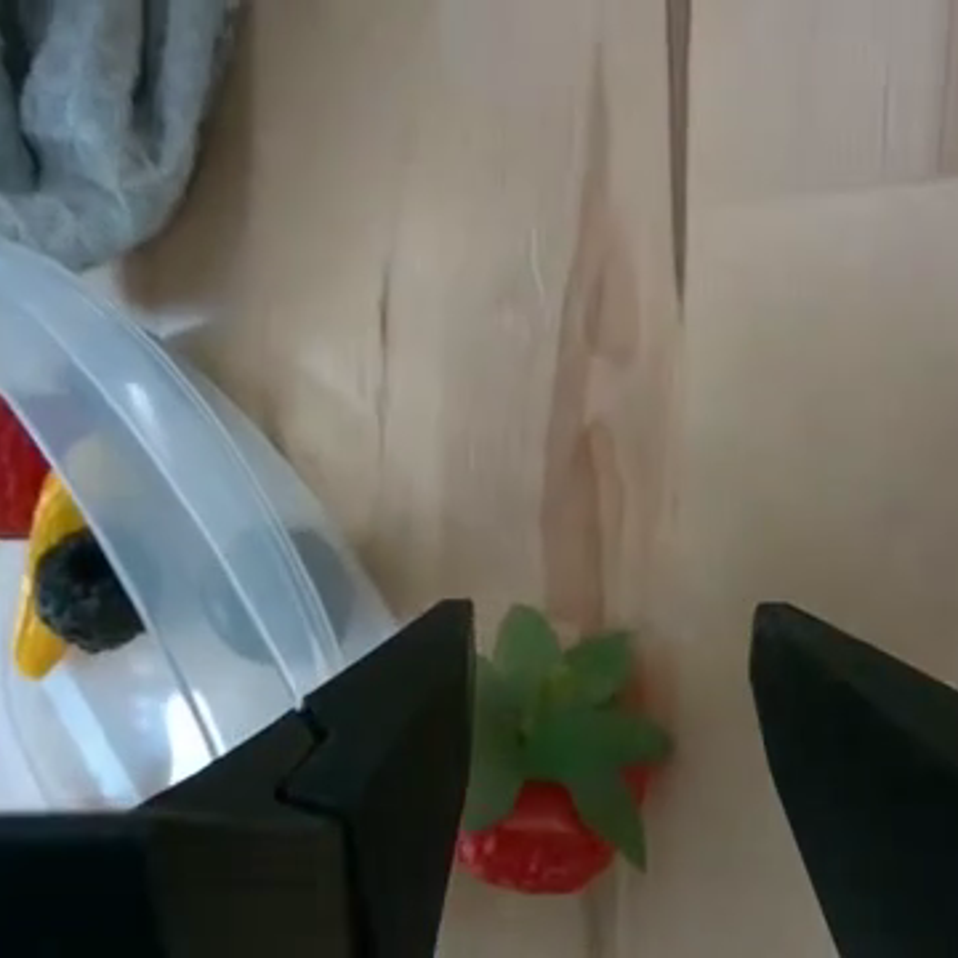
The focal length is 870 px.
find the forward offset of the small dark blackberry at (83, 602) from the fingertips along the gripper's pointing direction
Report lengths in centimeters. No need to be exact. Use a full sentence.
For the fingertips to be even with the small dark blackberry at (83, 602), the arm must advance 6 cm.
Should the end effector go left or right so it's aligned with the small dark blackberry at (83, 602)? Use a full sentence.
Relative to the gripper, the small dark blackberry at (83, 602) is on the left.
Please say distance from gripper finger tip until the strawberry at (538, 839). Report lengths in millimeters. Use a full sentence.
From the fingertips, the distance to the strawberry at (538, 839) comes to 42 mm.
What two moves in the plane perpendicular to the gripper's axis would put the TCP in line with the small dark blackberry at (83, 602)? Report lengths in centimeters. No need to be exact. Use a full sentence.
The in-plane displacement from the gripper axis to the small dark blackberry at (83, 602) amounts to 10 cm left and 3 cm down.
